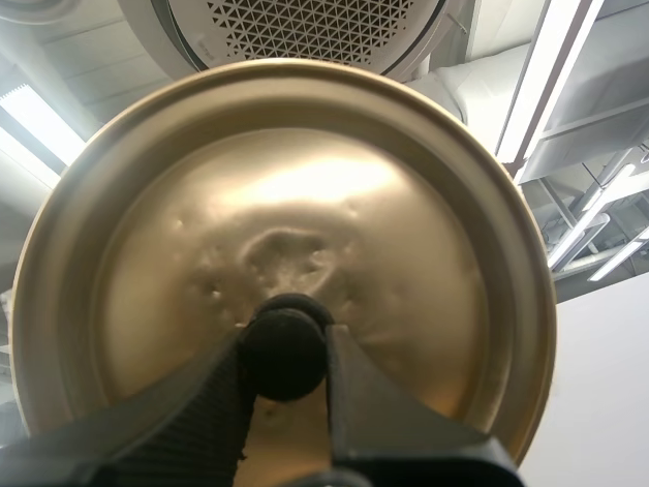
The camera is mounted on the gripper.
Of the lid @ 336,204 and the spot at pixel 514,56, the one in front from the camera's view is the lid @ 336,204.
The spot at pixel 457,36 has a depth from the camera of 2.31m.
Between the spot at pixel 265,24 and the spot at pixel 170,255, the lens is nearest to the spot at pixel 170,255.
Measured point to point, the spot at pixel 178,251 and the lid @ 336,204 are 0.06m apart.
